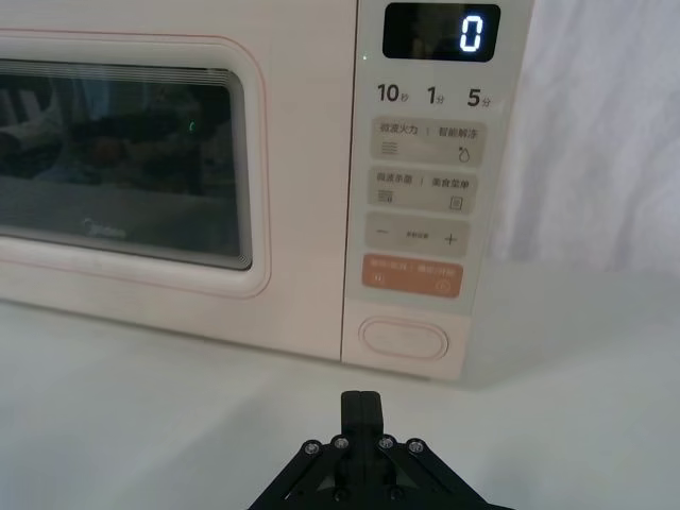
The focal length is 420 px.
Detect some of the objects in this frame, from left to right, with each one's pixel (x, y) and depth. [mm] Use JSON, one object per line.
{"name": "pink microwave oven", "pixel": [309, 177], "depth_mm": 238}
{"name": "white curtain", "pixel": [591, 177], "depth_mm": 507}

